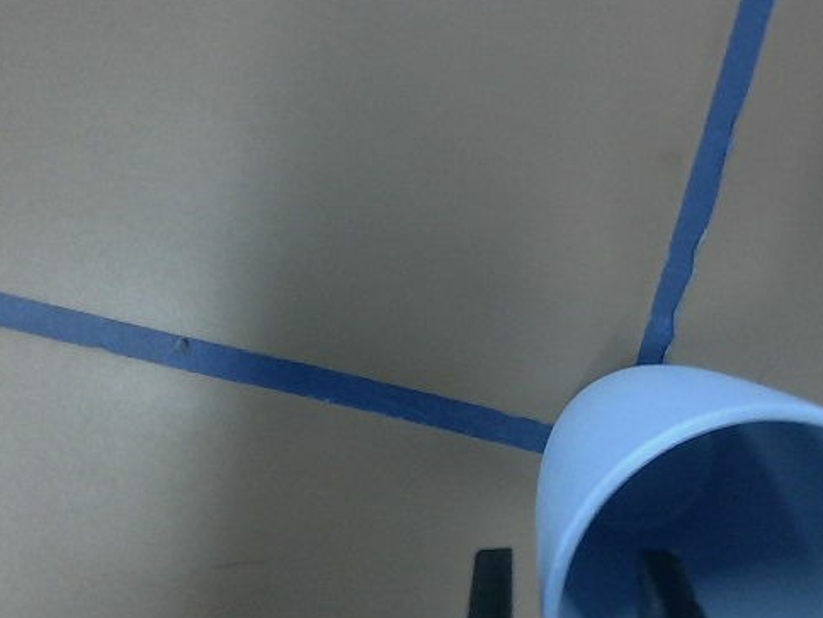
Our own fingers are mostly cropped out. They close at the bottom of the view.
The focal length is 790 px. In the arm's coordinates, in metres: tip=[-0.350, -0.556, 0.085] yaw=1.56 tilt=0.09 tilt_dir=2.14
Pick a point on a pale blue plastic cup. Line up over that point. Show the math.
Pale blue plastic cup: pixel (817, 540)
Spot straight below the gripper: (533, 483)
Error right in the image ≈ 0.066 m
Error up in the image ≈ 0.000 m
Image right, in the arm's axes = (cos(yaw), sin(yaw)) = (cos(1.56), sin(1.56)) = (0.011, 1.000)
Image up, in the arm's axes = (-sin(yaw), cos(yaw)) = (-1.000, 0.011)
Move = error right × image right + error up × image up = 0.066 × (0.011, 1.000) + 0.000 × (-1.000, 0.011) = (0.001, 0.066) m
Target = tip + move = (-0.350, -0.556) + (0.001, 0.066) = (-0.349, -0.490) m
Distance to move = √(0.001² + 0.066²) = 0.066 m
Lined up to begin with (within 0.02 m)? 0.066 ≥ 0.02, so no
